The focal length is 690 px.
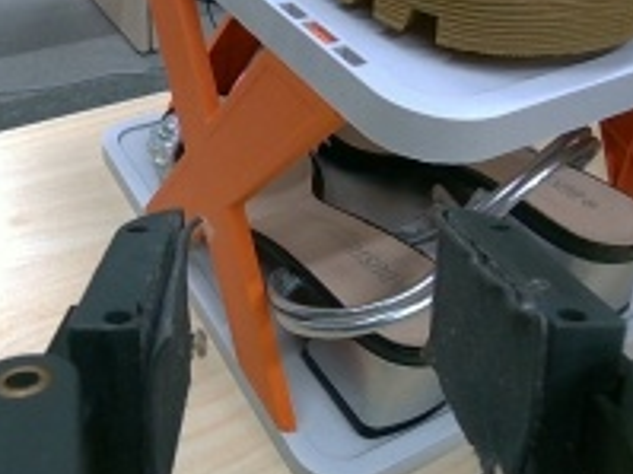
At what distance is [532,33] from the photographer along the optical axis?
0.544 ft

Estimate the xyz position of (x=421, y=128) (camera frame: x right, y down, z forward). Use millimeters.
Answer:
(23, -24, 155)

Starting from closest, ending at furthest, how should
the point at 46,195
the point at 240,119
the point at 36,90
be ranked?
1. the point at 240,119
2. the point at 46,195
3. the point at 36,90

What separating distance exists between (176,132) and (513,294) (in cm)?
29.5

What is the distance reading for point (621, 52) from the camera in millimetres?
185

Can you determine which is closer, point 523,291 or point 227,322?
point 523,291

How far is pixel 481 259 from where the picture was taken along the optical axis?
3.65 inches

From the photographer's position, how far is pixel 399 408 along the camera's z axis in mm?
269

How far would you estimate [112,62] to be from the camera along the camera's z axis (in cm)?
168.1

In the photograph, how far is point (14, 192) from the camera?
37.0cm

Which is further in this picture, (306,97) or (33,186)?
(33,186)

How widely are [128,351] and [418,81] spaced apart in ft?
0.367

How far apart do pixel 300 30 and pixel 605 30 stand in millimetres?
74

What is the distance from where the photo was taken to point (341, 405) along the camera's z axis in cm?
28.2

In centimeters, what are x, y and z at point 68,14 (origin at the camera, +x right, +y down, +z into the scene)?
(-68.6, -61.6, 183.4)

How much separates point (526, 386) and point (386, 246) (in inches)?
8.37

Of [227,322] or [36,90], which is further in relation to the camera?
[36,90]

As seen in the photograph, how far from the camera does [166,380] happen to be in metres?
0.082

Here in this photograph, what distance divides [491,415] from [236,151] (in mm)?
161

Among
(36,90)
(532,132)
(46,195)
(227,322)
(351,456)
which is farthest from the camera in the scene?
(36,90)

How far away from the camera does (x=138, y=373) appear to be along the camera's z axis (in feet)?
0.241

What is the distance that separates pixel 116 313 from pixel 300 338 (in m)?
0.234

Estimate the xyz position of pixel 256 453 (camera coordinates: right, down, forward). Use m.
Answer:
(-0.025, 0.086, 0.275)
